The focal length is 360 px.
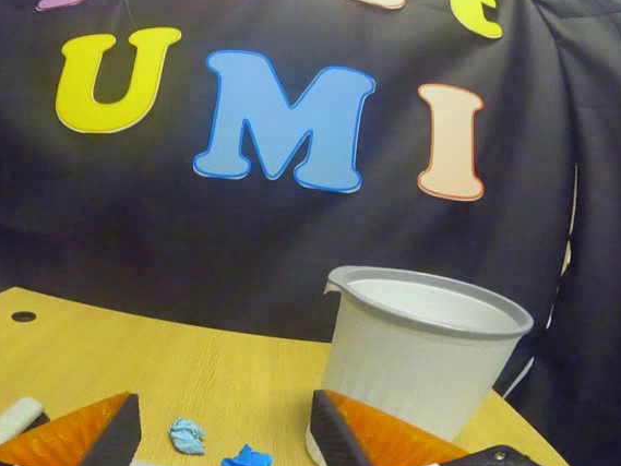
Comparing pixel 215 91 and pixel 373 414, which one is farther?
pixel 215 91

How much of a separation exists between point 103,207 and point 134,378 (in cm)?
40.6

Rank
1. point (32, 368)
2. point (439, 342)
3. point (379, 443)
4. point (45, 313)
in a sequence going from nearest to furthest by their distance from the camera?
point (379, 443)
point (439, 342)
point (32, 368)
point (45, 313)

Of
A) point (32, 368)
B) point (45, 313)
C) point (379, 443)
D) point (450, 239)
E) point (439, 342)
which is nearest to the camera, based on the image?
point (379, 443)

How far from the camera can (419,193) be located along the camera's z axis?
725mm

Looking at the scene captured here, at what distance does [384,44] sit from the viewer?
67.1 centimetres

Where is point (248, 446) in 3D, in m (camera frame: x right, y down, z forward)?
(-0.053, 0.264, 0.312)

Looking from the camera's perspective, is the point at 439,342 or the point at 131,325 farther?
the point at 131,325

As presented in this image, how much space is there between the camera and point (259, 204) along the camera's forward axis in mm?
672

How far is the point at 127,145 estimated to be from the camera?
0.620 m

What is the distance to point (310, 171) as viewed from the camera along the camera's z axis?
26.70 inches

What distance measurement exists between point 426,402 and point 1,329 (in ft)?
2.251

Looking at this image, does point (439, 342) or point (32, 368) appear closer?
point (439, 342)

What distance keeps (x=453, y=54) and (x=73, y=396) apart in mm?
1070

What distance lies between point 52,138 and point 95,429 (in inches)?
30.00

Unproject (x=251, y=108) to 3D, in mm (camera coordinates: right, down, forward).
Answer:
(-105, -280, 646)

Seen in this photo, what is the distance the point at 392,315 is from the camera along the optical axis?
272mm

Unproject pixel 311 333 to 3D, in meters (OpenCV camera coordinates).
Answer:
(0.009, 0.240, 0.719)

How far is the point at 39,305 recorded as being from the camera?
56.9 centimetres

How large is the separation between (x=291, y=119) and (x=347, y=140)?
11.9 cm

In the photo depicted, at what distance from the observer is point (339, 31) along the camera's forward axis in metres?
0.653

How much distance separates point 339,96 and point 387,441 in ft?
2.270

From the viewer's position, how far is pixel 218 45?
61.8 cm
